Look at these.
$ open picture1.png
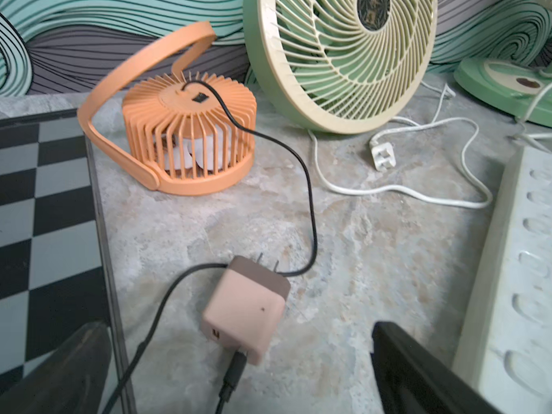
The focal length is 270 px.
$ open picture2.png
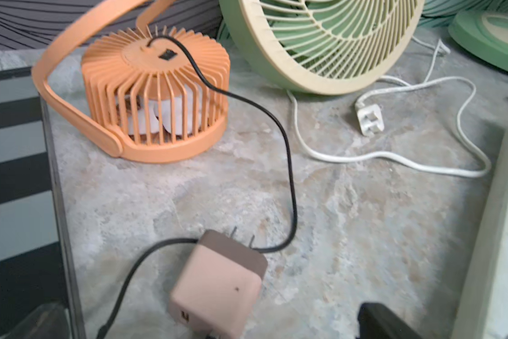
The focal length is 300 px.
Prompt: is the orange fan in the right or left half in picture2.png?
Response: left

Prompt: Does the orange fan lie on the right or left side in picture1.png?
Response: left

